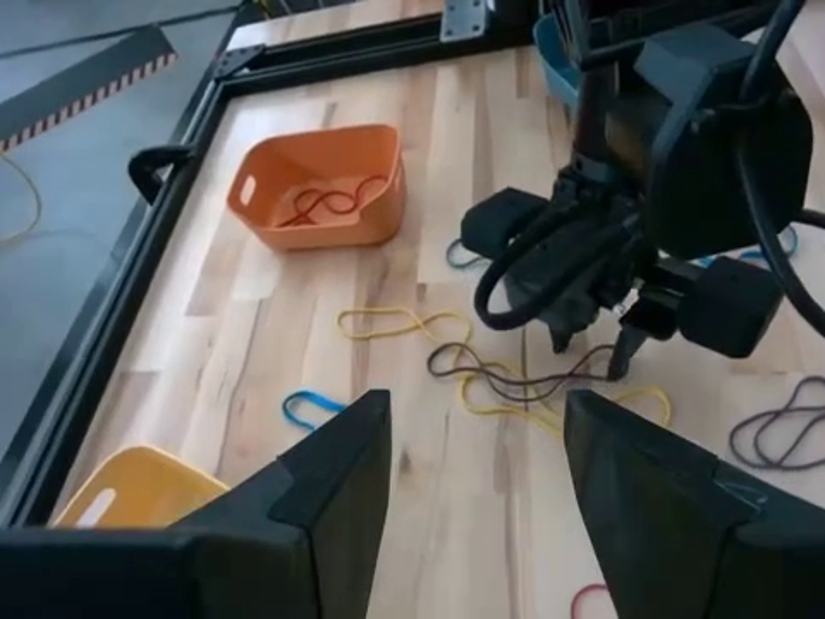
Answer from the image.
Prompt: Need the left-right offset of the yellow basket located at [143, 490] wrt the fingertips.
Response: 0.209 m to the left

Prompt: what is distance of the yellow basket located at [143, 490] to the camera
Response: Approximately 0.383 m

Prompt: how much up/down does the arm need to go, in the tool frame, to face the yellow basket located at [143, 490] straight on
Response: 0.190 m down

